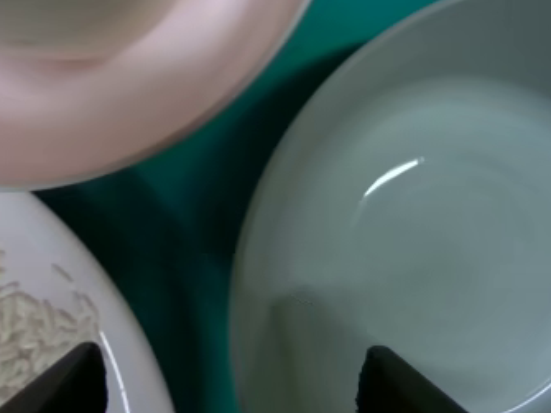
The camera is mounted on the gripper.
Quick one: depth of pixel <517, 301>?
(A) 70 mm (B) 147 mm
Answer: B
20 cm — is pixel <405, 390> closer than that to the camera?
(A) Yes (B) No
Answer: A
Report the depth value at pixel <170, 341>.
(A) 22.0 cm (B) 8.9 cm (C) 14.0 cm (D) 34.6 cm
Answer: C
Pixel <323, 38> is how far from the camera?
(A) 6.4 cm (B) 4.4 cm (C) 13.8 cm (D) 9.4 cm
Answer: C
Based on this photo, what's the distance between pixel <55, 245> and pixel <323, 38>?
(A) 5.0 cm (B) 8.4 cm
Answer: B
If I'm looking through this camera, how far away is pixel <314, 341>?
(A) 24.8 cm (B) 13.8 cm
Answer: B
